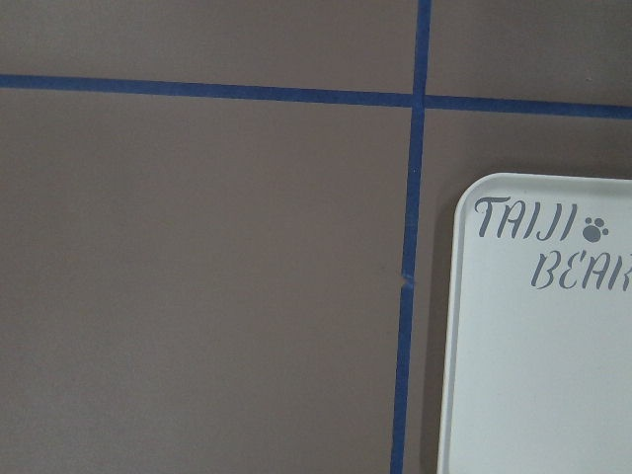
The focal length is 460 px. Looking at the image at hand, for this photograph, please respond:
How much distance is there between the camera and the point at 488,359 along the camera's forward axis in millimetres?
354

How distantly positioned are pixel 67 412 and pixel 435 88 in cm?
37.7

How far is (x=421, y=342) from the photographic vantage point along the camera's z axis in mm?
355

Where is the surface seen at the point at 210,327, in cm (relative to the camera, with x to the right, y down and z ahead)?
(-8.1, 6.8, 35.4)

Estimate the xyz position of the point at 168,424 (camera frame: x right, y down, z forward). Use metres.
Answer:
(-0.116, 0.144, 0.359)

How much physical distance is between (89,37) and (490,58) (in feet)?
0.980

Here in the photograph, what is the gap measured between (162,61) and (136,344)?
21.5 centimetres

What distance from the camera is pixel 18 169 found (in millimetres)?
346

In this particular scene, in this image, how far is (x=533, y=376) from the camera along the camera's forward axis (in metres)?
0.355

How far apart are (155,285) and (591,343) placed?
1.110 feet

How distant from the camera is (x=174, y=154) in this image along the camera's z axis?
1.135 feet

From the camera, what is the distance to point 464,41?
13.42 inches

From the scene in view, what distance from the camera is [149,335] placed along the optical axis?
35.5cm

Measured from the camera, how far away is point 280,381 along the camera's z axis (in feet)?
1.171

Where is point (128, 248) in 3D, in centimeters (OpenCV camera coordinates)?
(-14.3, 0.7, 35.0)

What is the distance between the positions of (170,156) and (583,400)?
1.211 ft

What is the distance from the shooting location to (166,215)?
1.145 feet

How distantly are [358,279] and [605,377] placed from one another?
20.7 centimetres
